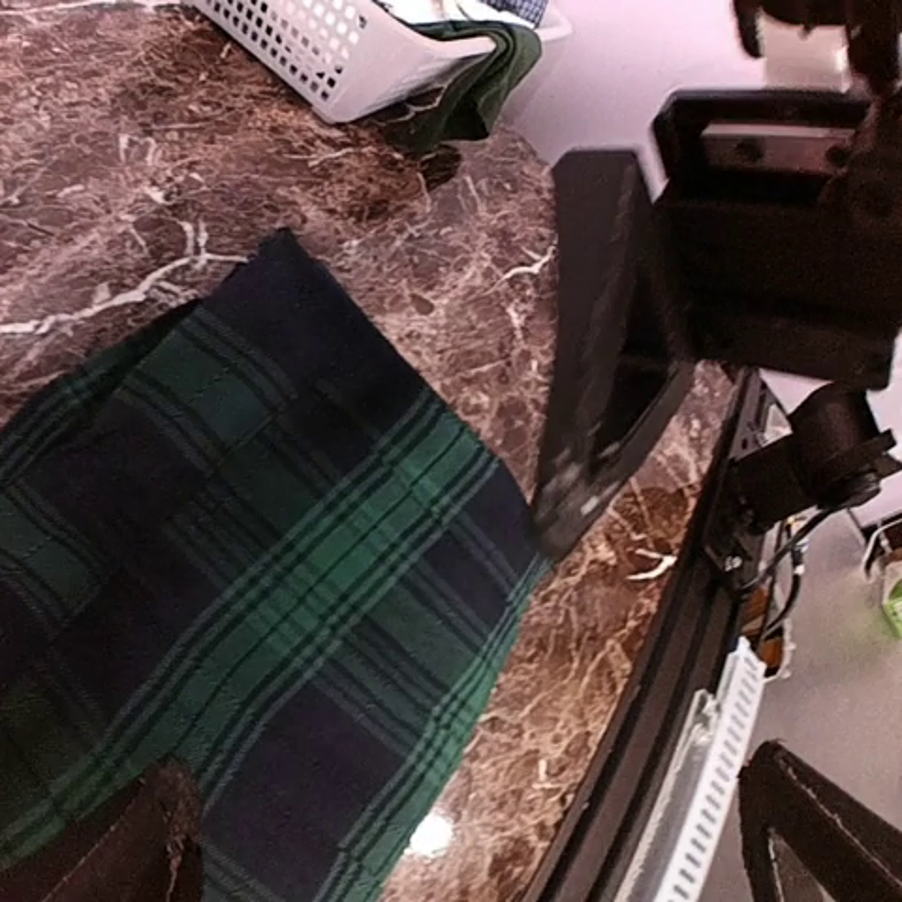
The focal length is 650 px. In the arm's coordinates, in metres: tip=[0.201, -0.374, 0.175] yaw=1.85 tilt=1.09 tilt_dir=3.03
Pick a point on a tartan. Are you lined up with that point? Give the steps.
Tartan: at (237, 555)
Where the gripper would land if lowered straight down: (261, 790)
Error right in the picture ~ -0.018 m
Error up in the picture ~ 0.069 m
Picture right, in the arm's axes = (cos(yaw), sin(yaw)) = (cos(1.85), sin(1.85)) = (-0.276, 0.961)
Picture up, in the arm's axes = (-sin(yaw), cos(yaw)) = (-0.961, -0.276)
Move = error right * picture right + error up * picture up = -0.018 * (-0.276, 0.961) + 0.069 * (-0.961, -0.276) = (-0.061, -0.036) m
New position = tip + move = (0.201, -0.374) + (-0.061, -0.036) = (0.140, -0.410) m
Distance to move = sqrt((-0.061)**2 + (-0.036)**2) = 0.071 m
Lined up (within 0.02 m)? 0.071 >= 0.02, so no
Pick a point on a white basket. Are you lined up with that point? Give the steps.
White basket: at (346, 55)
Where the gripper would land if lowered straight down: (261, 790)
Error right in the picture ~ -0.020 m, after correcting for the viewing angle (in raw pixels, the point is right of the landing spot)
Error up in the picture ~ 0.394 m
Picture right, in the arm's axes = (cos(yaw), sin(yaw)) = (cos(1.85), sin(1.85)) = (-0.276, 0.961)
Picture up, in the arm's axes = (-sin(yaw), cos(yaw)) = (-0.961, -0.276)
Move = error right * picture right + error up * picture up = -0.020 * (-0.276, 0.961) + 0.394 * (-0.961, -0.276) = (-0.373, -0.128) m
New position = tip + move = (0.201, -0.374) + (-0.373, -0.128) = (-0.172, -0.502) m
Distance to move = sqrt((-0.373)**2 + (-0.128)**2) = 0.394 m
Lined up (within 0.02 m)? 0.394 >= 0.02, so no
